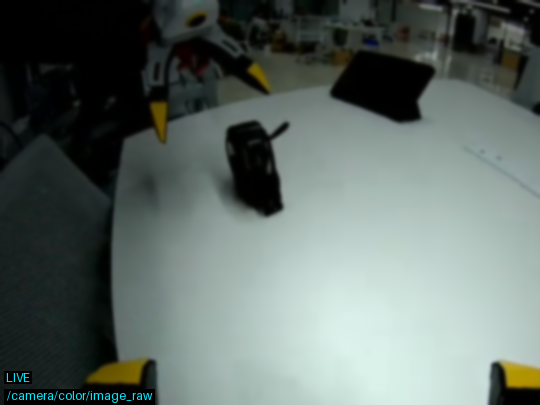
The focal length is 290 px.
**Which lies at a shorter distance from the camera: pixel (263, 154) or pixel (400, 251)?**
pixel (400, 251)

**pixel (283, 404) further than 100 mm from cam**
Yes.

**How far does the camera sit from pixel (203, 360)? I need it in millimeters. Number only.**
203

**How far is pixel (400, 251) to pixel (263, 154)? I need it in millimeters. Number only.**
182

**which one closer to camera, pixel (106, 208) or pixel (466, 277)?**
pixel (466, 277)

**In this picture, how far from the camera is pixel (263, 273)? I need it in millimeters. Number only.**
263

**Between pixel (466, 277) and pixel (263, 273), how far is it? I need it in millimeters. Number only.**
195

